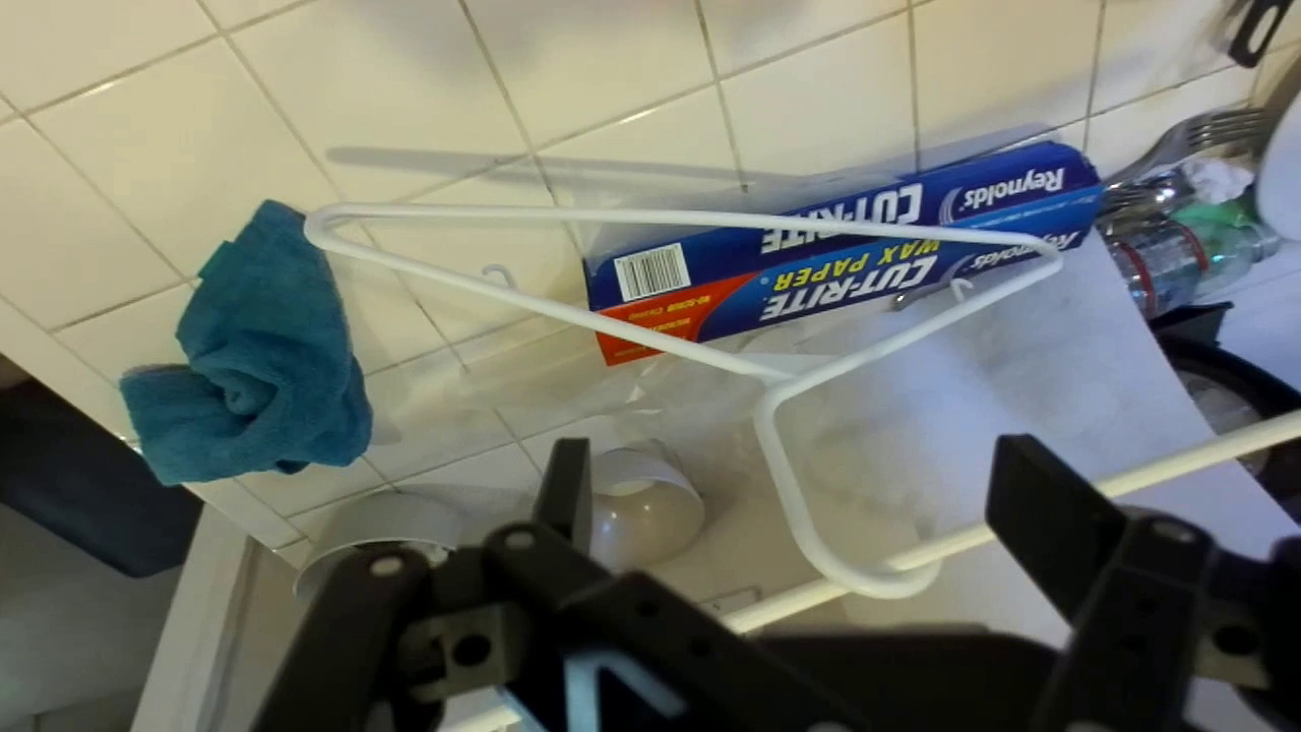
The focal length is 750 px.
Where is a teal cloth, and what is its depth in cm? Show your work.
Location: (255, 377)
Endpoints: (119, 388), (346, 321)
Apparent size = sqrt((346 - 119)**2 + (388 - 321)**2) = 237 px
Real size ~ 15.5 cm
Depth = focal length * real size / apparent size = 750 * 15.5 / 237 = 49.1 cm
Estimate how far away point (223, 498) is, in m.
0.589
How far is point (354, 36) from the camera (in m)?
0.371
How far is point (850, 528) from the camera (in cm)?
46.4
